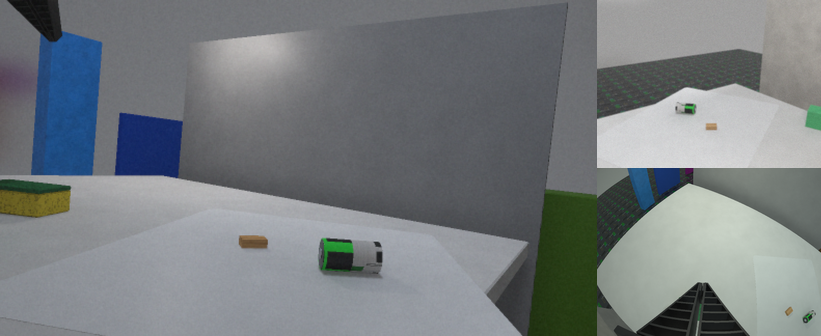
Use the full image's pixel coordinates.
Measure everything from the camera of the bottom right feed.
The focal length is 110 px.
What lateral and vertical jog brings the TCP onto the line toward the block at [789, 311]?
11.6 inches right / 9.4 inches down
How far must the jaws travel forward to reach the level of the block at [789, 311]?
~5.9 inches
